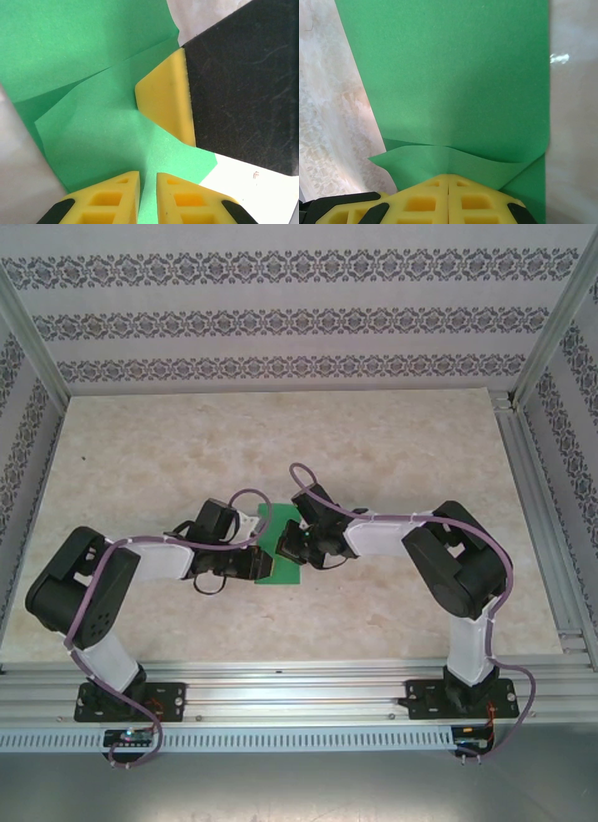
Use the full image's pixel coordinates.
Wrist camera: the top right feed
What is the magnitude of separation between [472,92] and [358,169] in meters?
0.149

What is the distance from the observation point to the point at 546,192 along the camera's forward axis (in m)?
0.064

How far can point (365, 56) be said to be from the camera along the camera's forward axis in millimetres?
104

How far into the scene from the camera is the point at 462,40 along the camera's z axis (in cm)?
6.4

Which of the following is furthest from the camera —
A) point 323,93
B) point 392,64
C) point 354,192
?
point 354,192

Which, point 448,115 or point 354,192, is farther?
point 354,192

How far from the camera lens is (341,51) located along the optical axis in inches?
4.78

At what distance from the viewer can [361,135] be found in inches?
5.61

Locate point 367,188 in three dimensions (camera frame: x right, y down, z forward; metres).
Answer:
(-0.075, 0.070, 0.170)

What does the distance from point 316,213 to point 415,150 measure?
0.066 meters

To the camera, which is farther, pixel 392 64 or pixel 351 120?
pixel 351 120

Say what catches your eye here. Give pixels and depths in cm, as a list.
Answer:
- sheet [458,79]: 7.0 cm

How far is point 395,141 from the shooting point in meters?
0.111

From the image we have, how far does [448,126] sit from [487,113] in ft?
0.068

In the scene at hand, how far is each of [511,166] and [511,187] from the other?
0.011 metres

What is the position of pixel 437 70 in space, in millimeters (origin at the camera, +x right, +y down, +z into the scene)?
(-5, -18, 75)

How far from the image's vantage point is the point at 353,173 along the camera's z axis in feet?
0.594

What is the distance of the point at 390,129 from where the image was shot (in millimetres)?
111
